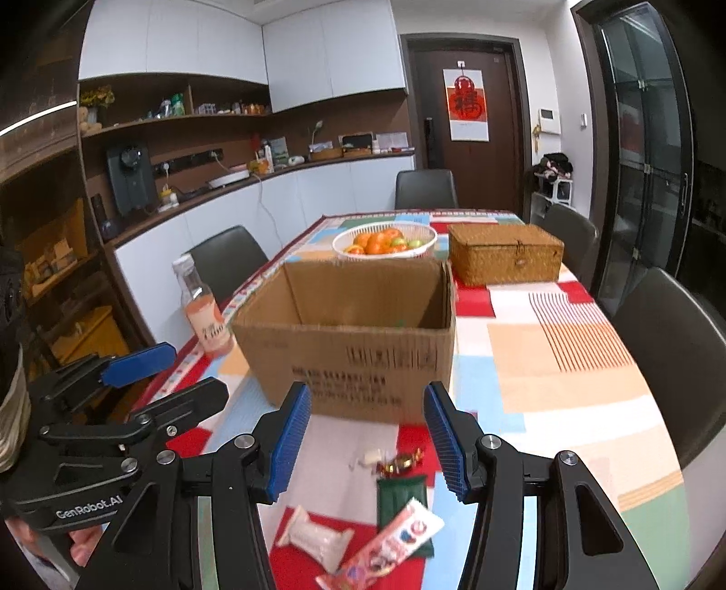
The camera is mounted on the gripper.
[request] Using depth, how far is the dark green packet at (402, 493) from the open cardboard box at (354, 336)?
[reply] ~16.5cm
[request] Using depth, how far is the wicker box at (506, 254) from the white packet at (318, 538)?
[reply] ~57.2cm
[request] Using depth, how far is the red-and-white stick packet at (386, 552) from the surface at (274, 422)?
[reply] ~19.7cm
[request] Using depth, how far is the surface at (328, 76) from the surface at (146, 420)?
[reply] ~220.8cm
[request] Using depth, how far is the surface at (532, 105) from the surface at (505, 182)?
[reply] ~78.6cm
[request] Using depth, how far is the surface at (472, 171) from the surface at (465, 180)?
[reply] ~10.1cm
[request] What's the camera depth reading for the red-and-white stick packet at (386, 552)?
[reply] ~17.8cm
